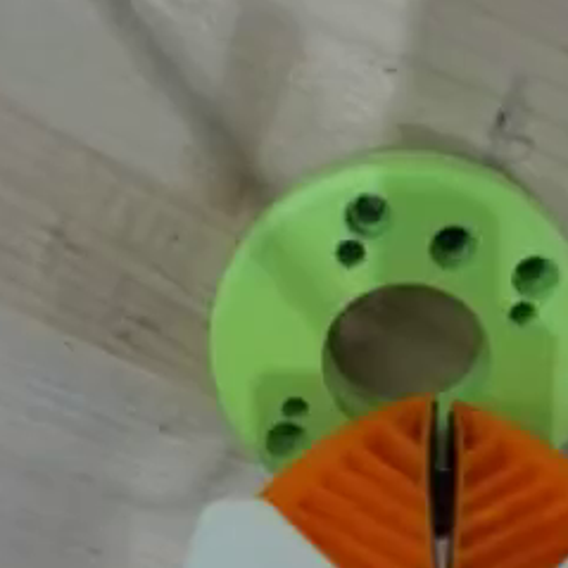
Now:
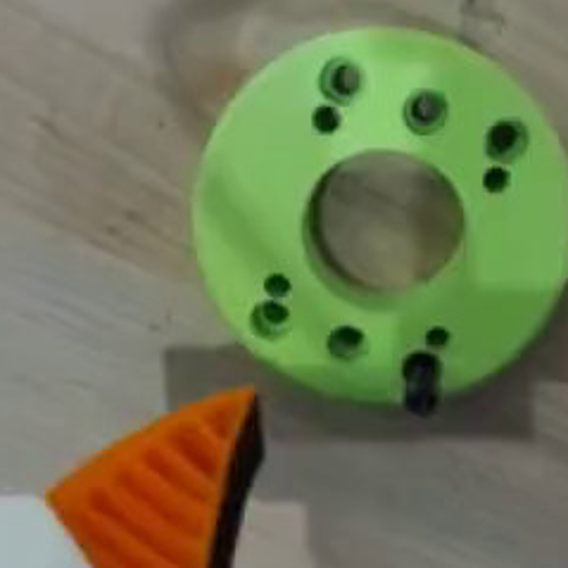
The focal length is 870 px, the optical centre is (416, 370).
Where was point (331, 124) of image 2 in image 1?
[355, 257]
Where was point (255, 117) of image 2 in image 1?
[276, 249]
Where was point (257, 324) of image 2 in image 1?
[272, 441]
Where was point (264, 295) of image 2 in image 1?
[281, 417]
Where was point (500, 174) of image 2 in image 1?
[527, 308]
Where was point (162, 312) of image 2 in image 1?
[173, 415]
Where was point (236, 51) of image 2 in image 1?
[256, 164]
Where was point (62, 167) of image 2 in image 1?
[72, 274]
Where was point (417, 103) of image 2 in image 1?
[443, 236]
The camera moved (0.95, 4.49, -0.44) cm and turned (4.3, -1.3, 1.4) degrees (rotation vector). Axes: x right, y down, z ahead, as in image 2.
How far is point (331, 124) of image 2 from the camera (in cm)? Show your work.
In image 1: (355, 257)
Lens distortion: small
With the camera's turn undone = (355, 257) rotated by (-4.3, 1.3, -1.4) degrees = (373, 324)
Disparity in y = 324 - 124 = 200 px
Pixels from centre = 324 - 370 = -46 px
Depth = (focal length * move down - pixels from centre * move ahead) / disparity = (870 * 4.49 - (-46) * (-0.44)) / 200 = (3906.3 - 20.24) / 200 = 3886.06 / 200 = 19.4 cm
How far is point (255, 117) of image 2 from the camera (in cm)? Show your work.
In image 1: (276, 249)
Lens distortion: small
With the camera's turn undone = (276, 249) rotated by (-4.3, 1.3, -1.4) degrees = (295, 318)
Disparity in y = 318 - 117 = 201 px
Pixels from centre = 318 - 370 = -52 px
Depth = (focal length * move down - pixels from centre * move ahead) / disparity = (870 * 4.49 - (-52) * (-0.44)) / 201 = (3906.3 - 22.88) / 201 = 3883.42 / 201 = 19.3 cm
